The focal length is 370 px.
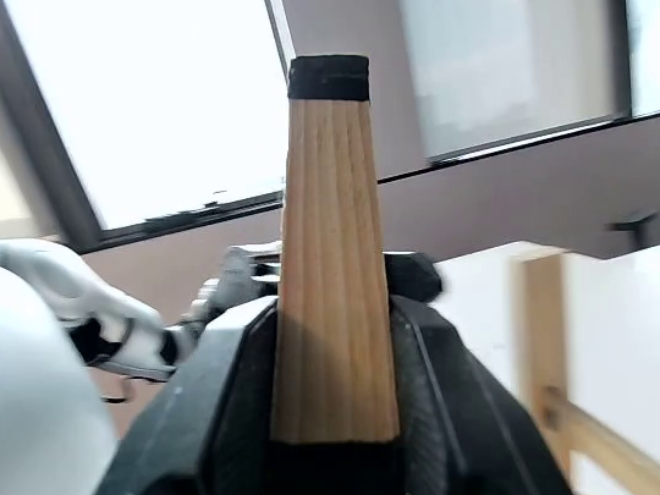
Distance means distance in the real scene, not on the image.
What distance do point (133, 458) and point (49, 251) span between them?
296 millimetres

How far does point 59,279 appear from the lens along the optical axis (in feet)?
0.938

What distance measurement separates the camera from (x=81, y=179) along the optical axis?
4.686 feet

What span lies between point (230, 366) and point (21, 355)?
7.94 inches

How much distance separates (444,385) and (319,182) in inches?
2.58

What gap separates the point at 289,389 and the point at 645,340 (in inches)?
23.20

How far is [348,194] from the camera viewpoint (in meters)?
0.103

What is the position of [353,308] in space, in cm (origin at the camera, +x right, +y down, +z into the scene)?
(0.6, 1.5, 9.0)

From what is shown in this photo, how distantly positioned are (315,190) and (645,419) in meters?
0.449

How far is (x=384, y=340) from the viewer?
8.6cm

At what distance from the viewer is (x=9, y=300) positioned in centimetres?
21.6

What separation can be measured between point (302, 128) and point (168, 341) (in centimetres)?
31.1

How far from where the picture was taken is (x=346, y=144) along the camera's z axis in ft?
0.358

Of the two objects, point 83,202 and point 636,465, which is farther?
point 83,202

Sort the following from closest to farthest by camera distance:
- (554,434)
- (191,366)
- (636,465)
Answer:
(191,366), (636,465), (554,434)

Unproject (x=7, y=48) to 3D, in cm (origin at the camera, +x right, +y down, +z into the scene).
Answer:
(-104.4, -64.4, 129.9)

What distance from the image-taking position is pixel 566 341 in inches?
9.53

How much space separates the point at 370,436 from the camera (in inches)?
3.09

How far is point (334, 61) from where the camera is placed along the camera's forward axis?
122 millimetres

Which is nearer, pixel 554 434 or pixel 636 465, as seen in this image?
pixel 636 465

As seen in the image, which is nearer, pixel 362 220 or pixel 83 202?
pixel 362 220

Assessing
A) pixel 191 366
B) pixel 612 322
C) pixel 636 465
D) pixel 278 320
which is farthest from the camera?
pixel 612 322

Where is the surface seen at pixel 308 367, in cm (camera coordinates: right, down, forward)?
(-0.5, 2.8, 8.6)
